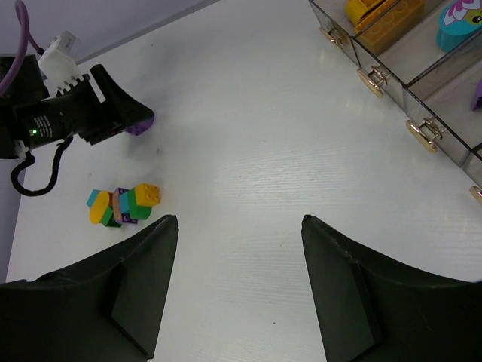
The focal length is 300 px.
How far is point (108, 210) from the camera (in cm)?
50.3
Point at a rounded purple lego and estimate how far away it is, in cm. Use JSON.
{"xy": [138, 127], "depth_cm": 52.4}
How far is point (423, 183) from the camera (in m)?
0.300
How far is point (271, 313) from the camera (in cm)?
35.5
